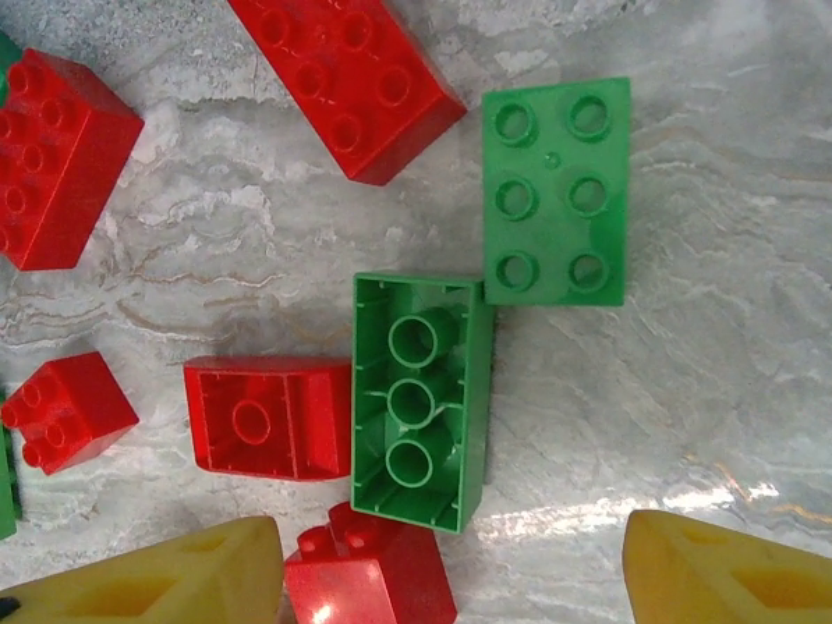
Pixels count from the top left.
Query: If this photo were printed on thin paper and viewed from the back against a light, which side would the green studded brick at (558, 188) be on, right or left?
Result: Left.
Query: Which half of a mirrored copy of this photo contains the green studded brick at (558, 188), left or right?
Result: Left.
